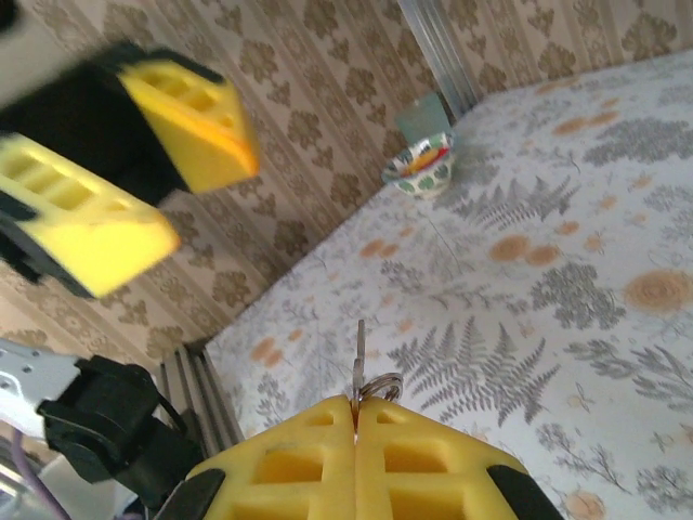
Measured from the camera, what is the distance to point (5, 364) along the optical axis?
340 mm

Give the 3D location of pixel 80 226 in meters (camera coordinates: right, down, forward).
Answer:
(-0.078, -0.009, 0.122)

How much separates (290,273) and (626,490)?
548 millimetres

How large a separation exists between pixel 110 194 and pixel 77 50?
62.6 centimetres

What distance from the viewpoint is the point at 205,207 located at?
711 mm

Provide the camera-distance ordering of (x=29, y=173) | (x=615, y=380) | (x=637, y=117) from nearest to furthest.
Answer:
(x=29, y=173) < (x=615, y=380) < (x=637, y=117)

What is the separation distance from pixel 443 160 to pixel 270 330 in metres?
0.330

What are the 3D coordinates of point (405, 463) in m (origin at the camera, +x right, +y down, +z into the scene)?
(0.010, 0.035, 0.073)

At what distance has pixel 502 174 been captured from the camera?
553 millimetres

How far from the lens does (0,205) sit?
0.407 feet

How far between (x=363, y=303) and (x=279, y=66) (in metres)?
0.464

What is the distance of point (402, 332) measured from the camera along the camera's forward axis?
0.422 meters

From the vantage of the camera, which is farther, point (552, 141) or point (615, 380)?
point (552, 141)

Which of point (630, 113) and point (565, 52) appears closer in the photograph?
point (630, 113)

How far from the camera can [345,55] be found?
2.540 feet

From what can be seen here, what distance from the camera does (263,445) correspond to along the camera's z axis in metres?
0.071

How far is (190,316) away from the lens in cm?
73.0
